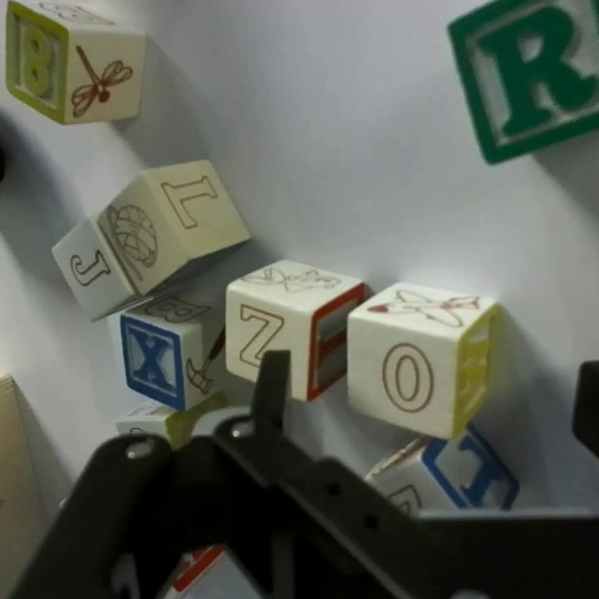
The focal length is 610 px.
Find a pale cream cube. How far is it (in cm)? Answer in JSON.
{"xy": [424, 344], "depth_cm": 15.1}
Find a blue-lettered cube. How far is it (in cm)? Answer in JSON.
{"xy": [173, 335], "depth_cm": 20.1}
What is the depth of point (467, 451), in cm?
17.8
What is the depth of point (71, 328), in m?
0.29
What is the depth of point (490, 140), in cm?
12.5
